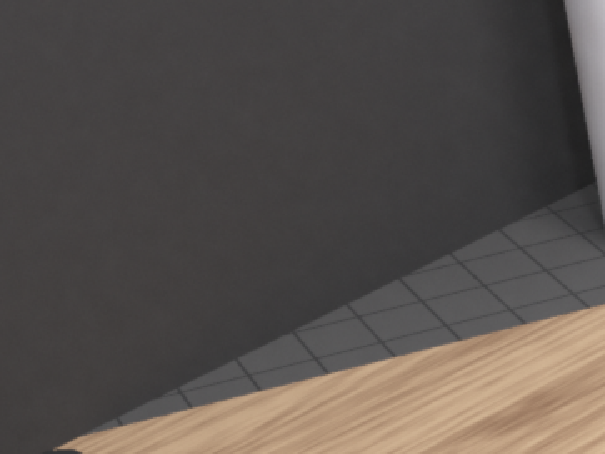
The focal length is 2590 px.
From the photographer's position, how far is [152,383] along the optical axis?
608mm

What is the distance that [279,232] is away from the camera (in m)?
0.62

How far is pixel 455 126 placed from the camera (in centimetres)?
66.0

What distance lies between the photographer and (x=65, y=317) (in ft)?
1.92

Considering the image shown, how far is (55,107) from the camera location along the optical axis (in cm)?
57.1
